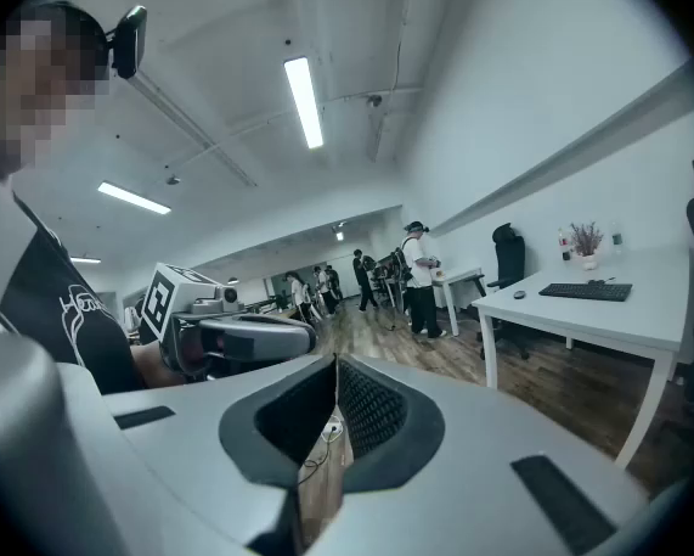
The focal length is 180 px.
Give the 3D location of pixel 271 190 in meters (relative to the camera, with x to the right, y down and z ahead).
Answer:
(-1.445, -1.676, 3.133)

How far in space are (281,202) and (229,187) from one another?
118.4 centimetres

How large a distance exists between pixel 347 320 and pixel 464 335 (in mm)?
2845

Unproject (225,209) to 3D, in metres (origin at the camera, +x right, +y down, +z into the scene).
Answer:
(-2.452, -1.356, 3.127)

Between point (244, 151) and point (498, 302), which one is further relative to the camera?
point (244, 151)

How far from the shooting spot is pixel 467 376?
1.330 metres

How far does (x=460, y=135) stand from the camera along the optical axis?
4.701ft

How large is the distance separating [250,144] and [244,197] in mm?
1231

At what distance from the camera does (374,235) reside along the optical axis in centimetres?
471.1

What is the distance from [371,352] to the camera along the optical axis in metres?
2.447

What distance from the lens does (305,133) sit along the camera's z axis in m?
1.726

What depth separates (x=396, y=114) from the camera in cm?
194.1

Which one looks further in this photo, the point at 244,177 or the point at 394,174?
the point at 394,174

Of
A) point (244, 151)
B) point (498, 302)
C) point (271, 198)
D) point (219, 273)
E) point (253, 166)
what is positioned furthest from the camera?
point (219, 273)

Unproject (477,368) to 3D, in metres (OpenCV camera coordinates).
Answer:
(1.165, 0.817, 1.381)

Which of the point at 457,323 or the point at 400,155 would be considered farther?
the point at 400,155

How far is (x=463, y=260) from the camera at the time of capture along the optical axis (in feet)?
7.973

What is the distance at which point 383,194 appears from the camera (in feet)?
10.433

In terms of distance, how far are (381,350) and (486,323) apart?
1.684 meters

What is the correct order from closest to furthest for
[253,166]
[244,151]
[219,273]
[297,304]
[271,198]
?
[244,151] < [253,166] < [271,198] < [297,304] < [219,273]

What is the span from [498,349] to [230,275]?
5.470 m

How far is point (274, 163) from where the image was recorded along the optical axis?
2728 mm

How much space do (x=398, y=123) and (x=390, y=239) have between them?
2696 mm
